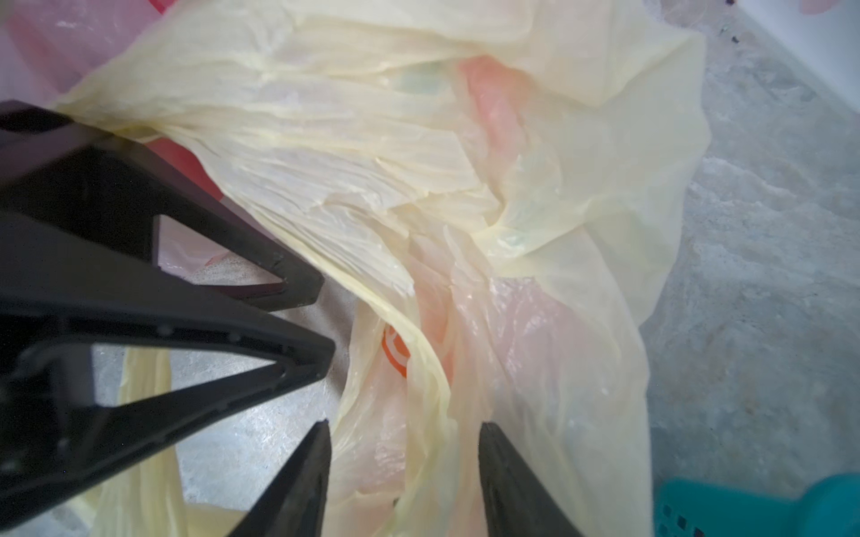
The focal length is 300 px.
gripper centering move for the teal basket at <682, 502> (mm) ... 166 right, 115 down
TCP advance needed to reach the teal basket (mm) ... 45
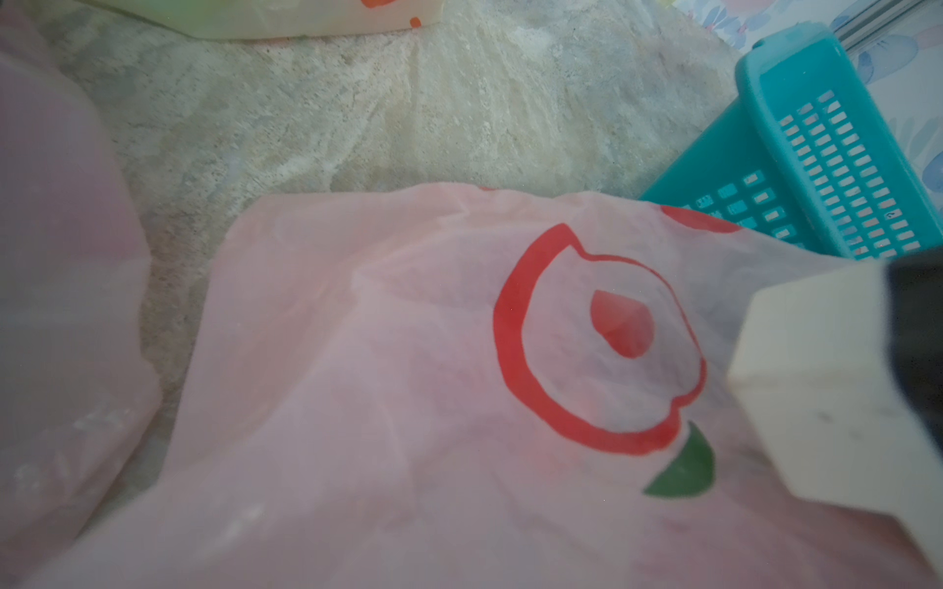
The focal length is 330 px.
gripper centering move for the teal basket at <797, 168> (mm) ... 154 right, 70 up
TCP advance needed to reach the teal basket (mm) ... 99
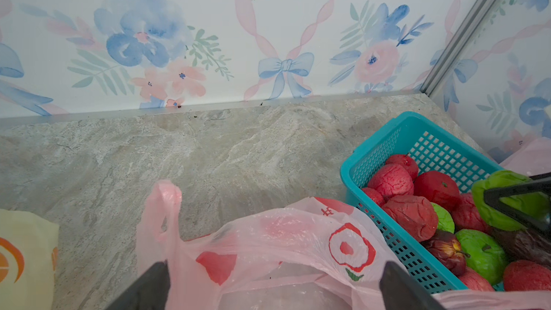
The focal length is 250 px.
TCP advance needed to reach the green apple at <486, 258> (mm) ... 170
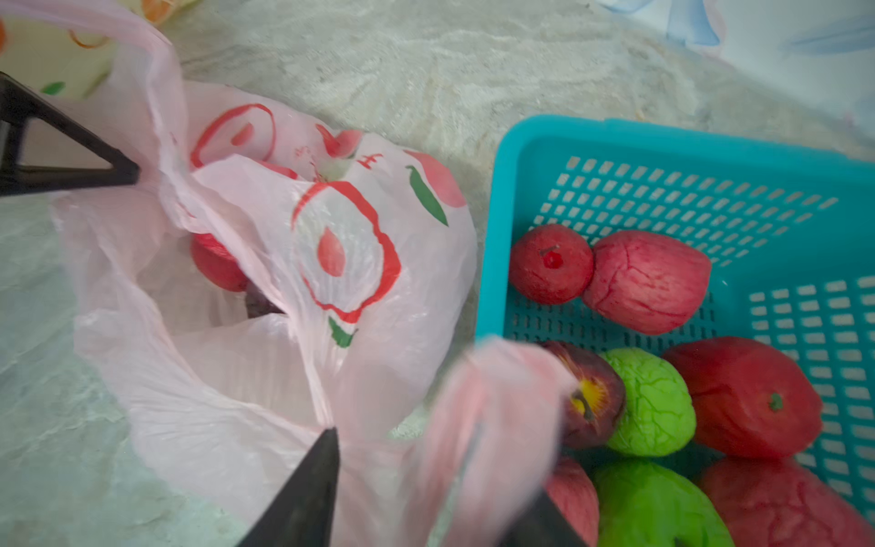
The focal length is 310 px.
TCP advance needed to reach the wrinkled green fruit at <654, 509> (mm) ... 39
